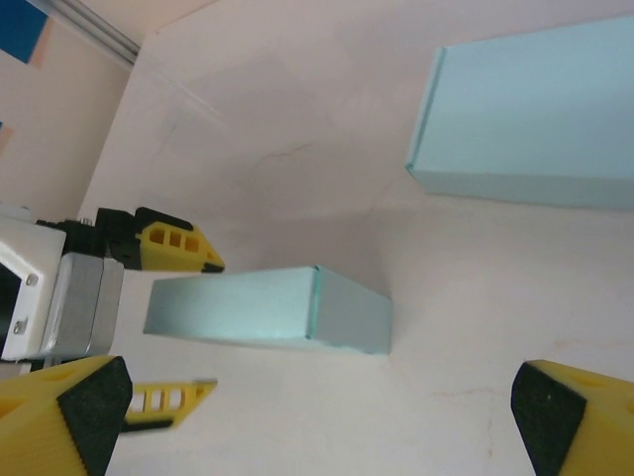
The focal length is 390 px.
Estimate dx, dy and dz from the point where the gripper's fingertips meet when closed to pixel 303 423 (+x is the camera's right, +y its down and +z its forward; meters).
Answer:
(-0.010, 0.111, 0.209)

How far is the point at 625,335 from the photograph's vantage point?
0.212 m

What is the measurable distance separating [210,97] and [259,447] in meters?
0.432

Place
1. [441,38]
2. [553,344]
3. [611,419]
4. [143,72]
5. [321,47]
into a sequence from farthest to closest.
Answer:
[143,72] > [321,47] > [441,38] > [553,344] > [611,419]

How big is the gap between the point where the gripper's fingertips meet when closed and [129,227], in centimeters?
19.1

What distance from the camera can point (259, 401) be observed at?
0.332m

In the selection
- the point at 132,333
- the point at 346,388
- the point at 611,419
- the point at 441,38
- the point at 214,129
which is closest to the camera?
the point at 611,419

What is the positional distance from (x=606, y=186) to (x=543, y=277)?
0.207 ft

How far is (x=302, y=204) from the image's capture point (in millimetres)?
374

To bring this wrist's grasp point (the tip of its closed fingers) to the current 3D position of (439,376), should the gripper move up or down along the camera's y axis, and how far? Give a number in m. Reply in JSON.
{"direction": "down", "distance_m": 0.059}

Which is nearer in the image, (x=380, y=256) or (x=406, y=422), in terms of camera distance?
(x=406, y=422)

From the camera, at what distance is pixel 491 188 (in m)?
0.260

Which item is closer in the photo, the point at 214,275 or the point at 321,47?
the point at 214,275

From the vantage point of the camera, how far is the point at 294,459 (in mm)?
297

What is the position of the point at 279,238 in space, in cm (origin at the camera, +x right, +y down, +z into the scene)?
(-3.4, 0.0, 37.7)

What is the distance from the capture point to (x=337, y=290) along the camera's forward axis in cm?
22.8

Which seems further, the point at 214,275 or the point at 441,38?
the point at 441,38

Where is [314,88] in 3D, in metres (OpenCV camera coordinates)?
(-0.001, -0.160, 0.417)

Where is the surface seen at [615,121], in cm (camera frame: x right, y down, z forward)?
(16.4, -6.4, 21.0)

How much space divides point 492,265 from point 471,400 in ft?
0.290

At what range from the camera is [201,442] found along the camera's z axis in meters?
0.353

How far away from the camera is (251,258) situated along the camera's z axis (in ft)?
1.280

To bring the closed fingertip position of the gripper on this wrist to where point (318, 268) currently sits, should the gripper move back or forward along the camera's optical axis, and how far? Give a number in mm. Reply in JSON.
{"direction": "forward", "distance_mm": 125}

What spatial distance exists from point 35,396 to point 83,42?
0.833m

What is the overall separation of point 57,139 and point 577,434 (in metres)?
0.808

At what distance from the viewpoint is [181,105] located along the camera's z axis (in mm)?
567

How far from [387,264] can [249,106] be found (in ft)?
0.925
